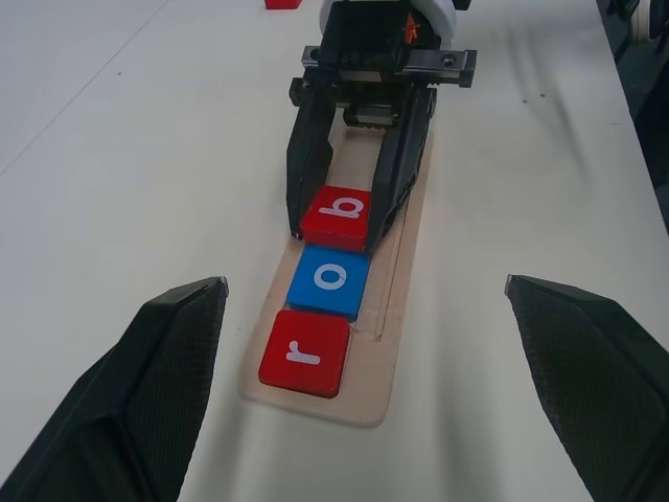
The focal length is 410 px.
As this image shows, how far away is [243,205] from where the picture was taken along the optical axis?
0.220 metres

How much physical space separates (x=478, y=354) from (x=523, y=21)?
0.876 feet

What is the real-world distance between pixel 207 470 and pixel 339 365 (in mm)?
61

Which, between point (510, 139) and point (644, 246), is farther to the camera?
point (510, 139)

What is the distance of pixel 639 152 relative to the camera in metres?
0.218

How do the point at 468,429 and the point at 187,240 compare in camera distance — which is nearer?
the point at 468,429

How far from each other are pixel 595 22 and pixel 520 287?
0.298m

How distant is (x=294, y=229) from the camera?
0.617ft

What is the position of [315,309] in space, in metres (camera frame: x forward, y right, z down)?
(0.171, -0.008, 0.023)

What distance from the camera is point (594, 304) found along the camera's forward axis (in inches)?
2.96

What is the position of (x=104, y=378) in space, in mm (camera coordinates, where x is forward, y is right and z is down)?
(62, -35, 19)

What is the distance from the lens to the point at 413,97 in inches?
7.04

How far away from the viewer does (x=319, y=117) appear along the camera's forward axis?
19.1 centimetres

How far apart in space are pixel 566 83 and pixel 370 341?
0.214 metres

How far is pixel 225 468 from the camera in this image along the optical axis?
0.489 feet

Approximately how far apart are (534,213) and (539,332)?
0.426ft

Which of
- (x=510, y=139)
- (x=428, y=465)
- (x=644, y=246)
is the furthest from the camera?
(x=510, y=139)

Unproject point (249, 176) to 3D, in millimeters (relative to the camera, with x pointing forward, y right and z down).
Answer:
(232, -49, -44)

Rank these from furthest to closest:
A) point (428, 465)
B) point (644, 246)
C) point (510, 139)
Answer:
point (510, 139) → point (644, 246) → point (428, 465)

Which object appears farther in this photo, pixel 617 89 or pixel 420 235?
pixel 617 89

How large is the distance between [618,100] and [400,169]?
6.56 inches

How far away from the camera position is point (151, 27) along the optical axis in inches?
14.29

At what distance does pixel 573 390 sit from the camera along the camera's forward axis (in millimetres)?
76
